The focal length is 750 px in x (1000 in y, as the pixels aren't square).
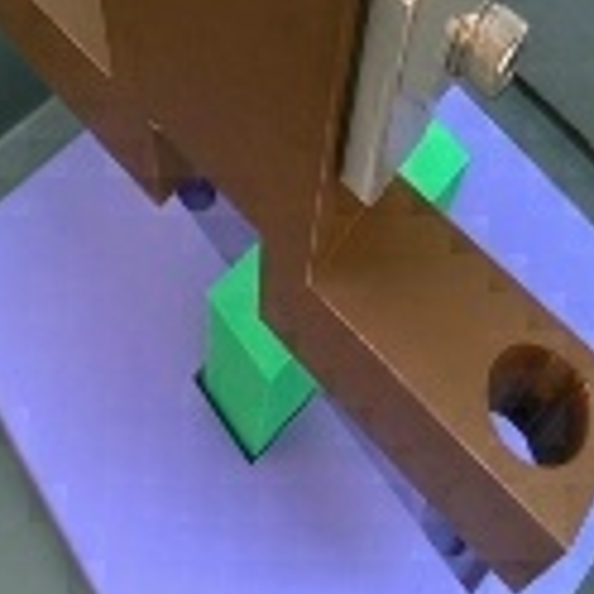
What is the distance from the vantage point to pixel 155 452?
0.908ft

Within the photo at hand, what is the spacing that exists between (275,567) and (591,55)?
0.898ft

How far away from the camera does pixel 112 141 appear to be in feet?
0.643

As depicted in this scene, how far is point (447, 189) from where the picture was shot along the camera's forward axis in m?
0.276

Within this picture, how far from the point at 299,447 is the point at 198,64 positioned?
0.165m

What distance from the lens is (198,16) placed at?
130 mm

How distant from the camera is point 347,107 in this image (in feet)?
0.404

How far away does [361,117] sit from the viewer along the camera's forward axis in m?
0.122

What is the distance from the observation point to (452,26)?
111 millimetres

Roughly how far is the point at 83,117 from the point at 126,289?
103 mm

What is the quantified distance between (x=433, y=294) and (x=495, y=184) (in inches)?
7.61

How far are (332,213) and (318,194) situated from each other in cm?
1.2

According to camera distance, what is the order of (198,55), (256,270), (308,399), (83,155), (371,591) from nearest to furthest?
(198,55), (256,270), (371,591), (308,399), (83,155)

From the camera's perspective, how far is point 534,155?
0.417 metres

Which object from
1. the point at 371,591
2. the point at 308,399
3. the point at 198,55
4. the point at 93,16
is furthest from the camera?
the point at 308,399

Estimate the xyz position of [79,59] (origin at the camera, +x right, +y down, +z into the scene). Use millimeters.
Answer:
(-55, -45, 181)

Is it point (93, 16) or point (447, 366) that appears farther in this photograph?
point (93, 16)

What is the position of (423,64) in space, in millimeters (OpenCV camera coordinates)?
(19, -26, 112)

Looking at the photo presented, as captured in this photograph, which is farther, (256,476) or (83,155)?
(83,155)

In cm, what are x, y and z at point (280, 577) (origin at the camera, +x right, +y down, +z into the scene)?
(-0.7, 7.2, 26.9)

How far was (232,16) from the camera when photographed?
12.3 centimetres

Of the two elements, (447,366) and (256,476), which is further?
(256,476)

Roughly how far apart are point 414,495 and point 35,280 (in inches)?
6.39
